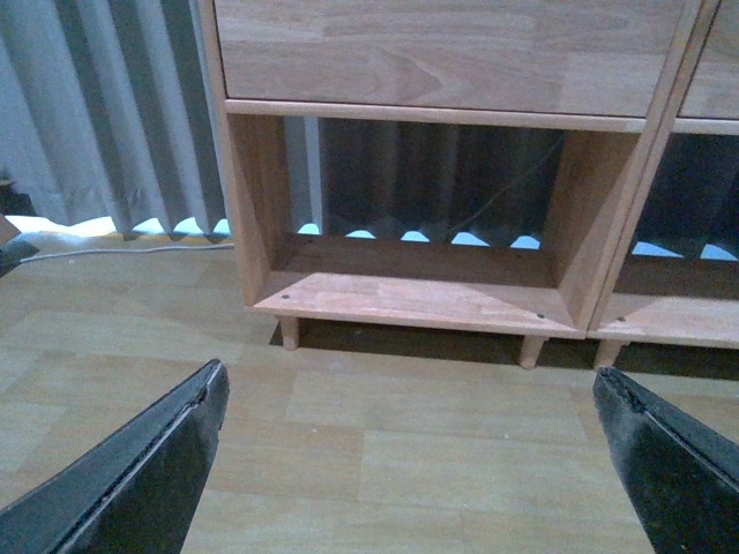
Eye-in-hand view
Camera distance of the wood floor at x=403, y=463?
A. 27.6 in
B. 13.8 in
A. 27.6 in
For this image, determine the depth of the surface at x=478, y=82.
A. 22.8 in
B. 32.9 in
A. 22.8 in
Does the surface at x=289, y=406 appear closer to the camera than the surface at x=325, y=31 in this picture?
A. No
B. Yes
A. No
